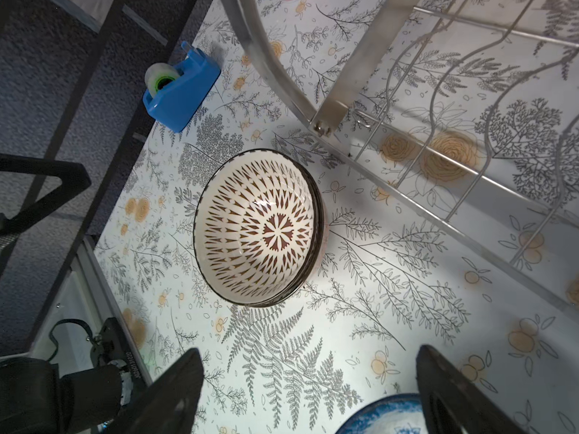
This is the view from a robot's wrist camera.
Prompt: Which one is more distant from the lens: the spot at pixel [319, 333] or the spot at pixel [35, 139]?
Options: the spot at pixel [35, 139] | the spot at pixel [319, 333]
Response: the spot at pixel [35, 139]

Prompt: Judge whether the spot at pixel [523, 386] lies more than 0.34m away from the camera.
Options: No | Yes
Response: No

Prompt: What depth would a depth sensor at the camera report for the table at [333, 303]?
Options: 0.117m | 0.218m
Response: 0.218m

